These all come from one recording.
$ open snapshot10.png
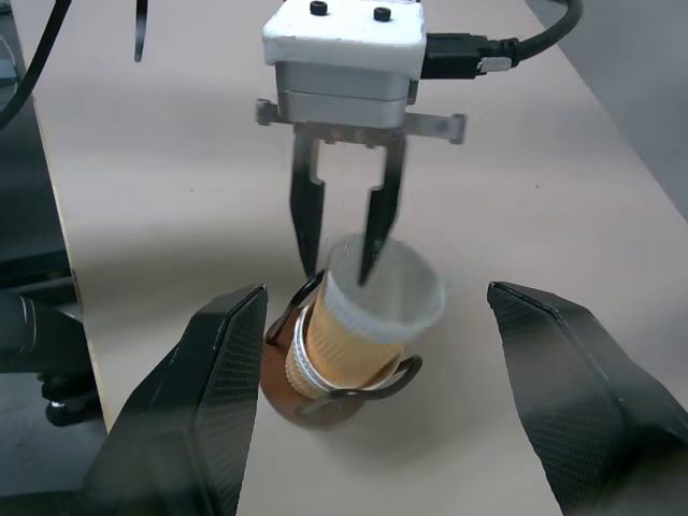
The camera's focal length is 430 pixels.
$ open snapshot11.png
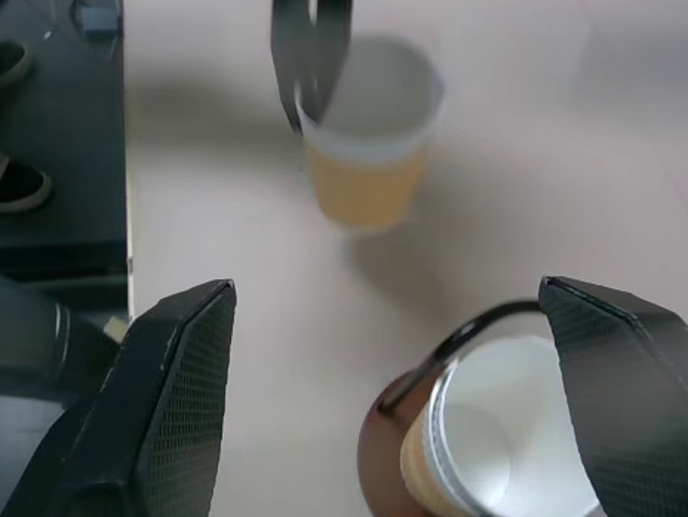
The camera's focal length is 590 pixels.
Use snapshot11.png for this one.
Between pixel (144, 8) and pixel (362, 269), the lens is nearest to pixel (362, 269).
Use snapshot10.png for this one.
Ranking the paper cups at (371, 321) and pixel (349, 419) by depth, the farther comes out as pixel (349, 419).
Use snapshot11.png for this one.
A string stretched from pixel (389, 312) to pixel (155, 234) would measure 5.9 in.
